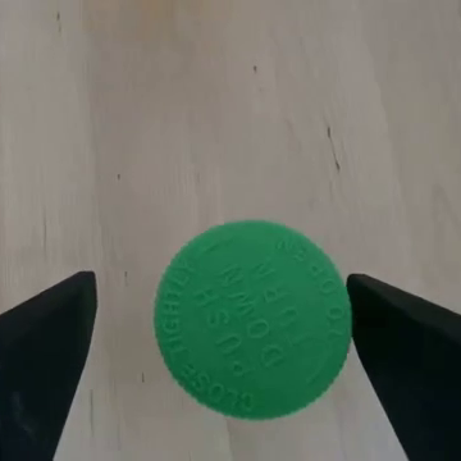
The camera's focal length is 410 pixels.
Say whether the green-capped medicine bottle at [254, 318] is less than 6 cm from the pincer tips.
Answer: yes
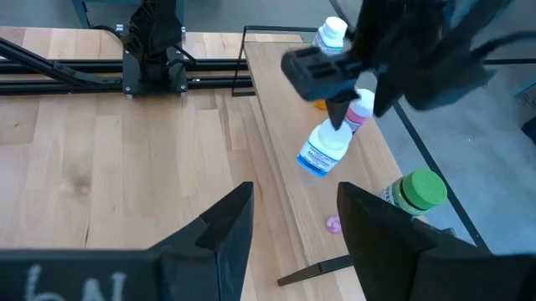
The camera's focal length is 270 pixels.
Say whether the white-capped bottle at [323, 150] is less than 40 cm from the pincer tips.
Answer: yes
